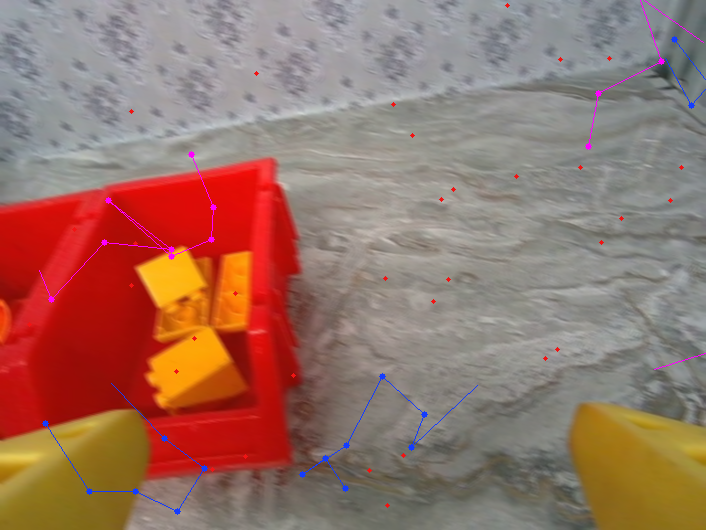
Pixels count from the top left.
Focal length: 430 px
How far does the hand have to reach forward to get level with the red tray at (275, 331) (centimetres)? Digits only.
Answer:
10.2
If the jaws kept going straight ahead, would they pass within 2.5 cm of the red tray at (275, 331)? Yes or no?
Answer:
no
